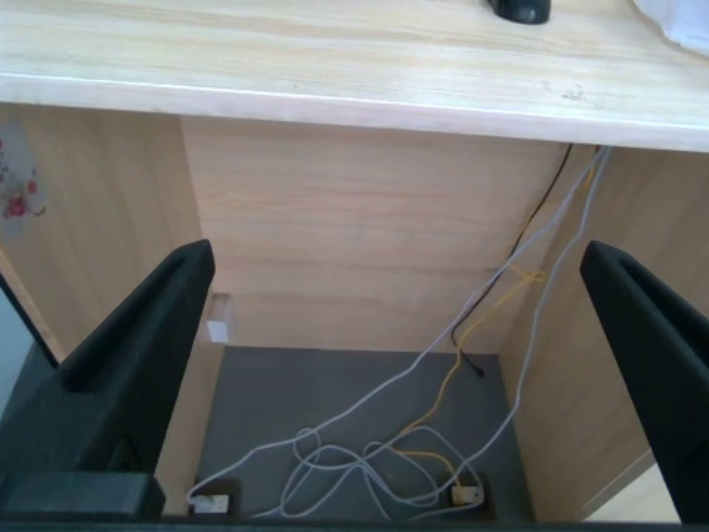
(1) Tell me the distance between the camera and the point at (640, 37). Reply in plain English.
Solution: The depth of the point at (640, 37) is 432 mm.
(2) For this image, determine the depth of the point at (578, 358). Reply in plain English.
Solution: The point at (578, 358) appears at a camera distance of 916 mm.
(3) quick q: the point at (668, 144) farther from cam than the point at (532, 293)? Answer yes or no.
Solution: No
